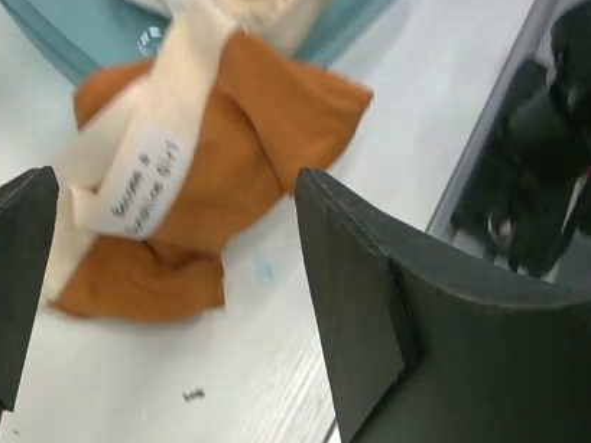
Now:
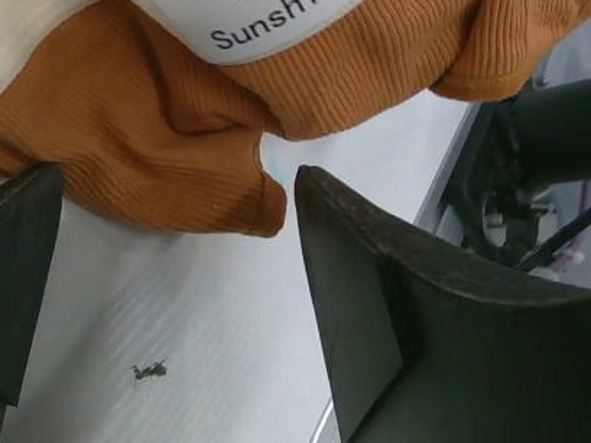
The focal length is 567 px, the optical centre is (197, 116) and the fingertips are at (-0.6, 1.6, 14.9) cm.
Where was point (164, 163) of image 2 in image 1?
[159, 288]
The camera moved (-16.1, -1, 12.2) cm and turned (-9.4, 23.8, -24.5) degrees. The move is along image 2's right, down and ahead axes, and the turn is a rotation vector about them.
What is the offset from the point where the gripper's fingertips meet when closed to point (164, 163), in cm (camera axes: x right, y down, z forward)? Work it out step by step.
Match in image 1: (159, 288)
Lens distortion: small
With the camera's turn undone = (159, 288) rotated by (9.4, -23.8, 24.5) degrees = (-146, 121)
Shift in x = -146 - 164 = -310 px
Pixels from centre = -146 - 197 = -343 px
Depth = (focal length · move right - pixels from centre · move ahead) / shift = (567 · (-16.1) - (-343) · 12.2) / (-310) = (-9128.7 - (-4184.6)) / (-310) = -4944.1 / (-310) = 15.9 cm
Right of the camera = (x - centre x) · depth / focal length = (164 - 197) · 15.9 / 567 = -0.9 cm
Down from the camera = (y - centre y) · depth / focal length = (163 - 116) · 15.9 / 567 = 1.3 cm
Offset = (right, down, depth) - fingertips = (-0.9, 1.3, 15.9) - (-0.6, 1.6, 14.9) = (-0.3, -0.3, 1.0) cm
Would closing now pinch that exact spot? maybe
